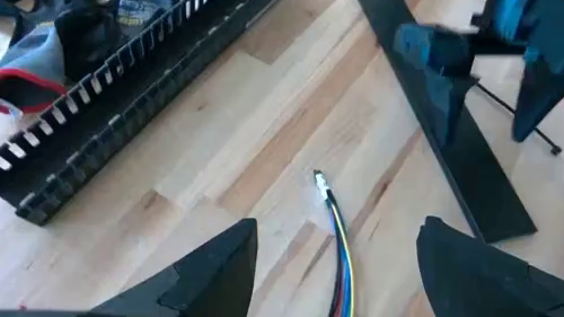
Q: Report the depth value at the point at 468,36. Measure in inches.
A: The depth of the point at 468,36 is 10.8 in.
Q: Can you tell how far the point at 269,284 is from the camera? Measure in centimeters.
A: The camera is separated from the point at 269,284 by 29.1 cm.
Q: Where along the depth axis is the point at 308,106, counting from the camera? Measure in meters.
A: The camera sees the point at 308,106 at a depth of 0.380 m.
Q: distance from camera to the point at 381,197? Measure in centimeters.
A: Looking through the camera, the point at 381,197 is about 32.7 cm away.
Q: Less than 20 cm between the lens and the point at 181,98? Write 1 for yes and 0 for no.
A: 0
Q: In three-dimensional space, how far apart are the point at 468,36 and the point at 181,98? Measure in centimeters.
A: The 3D distance between the point at 468,36 and the point at 181,98 comes to 27.5 cm.
